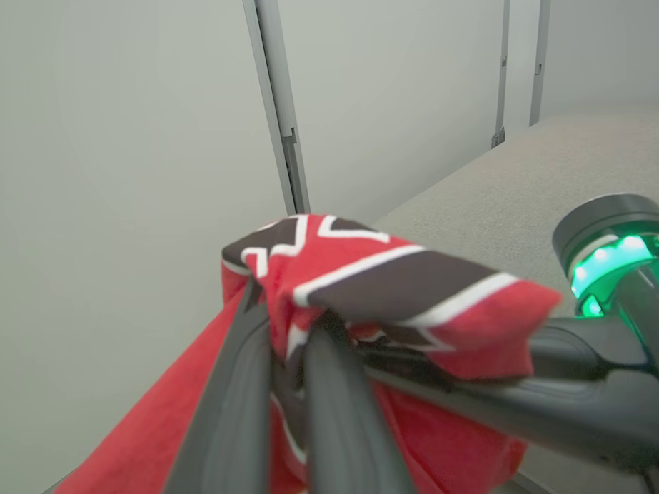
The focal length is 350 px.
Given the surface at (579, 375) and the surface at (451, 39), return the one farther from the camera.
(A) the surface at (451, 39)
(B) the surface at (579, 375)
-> (A)
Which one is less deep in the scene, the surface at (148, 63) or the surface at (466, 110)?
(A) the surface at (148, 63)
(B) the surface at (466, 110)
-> (A)
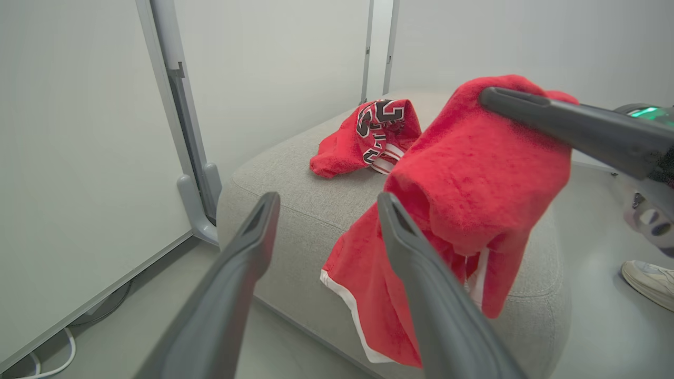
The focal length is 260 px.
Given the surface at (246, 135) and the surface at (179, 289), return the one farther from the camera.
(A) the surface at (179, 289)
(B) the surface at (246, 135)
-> (B)
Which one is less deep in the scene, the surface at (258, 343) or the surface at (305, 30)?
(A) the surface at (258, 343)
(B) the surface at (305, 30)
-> (A)
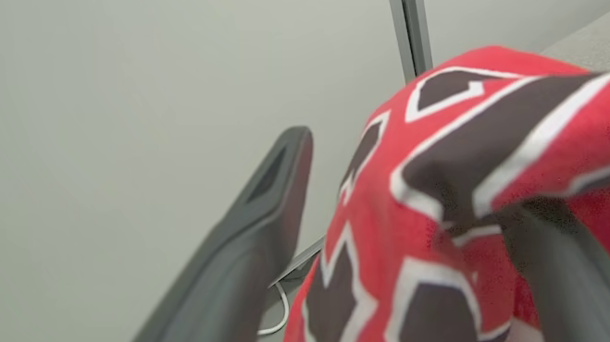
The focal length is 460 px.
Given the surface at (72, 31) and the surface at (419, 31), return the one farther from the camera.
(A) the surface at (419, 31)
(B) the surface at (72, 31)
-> (A)
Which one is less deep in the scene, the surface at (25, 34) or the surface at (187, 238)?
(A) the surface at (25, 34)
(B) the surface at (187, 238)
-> (A)
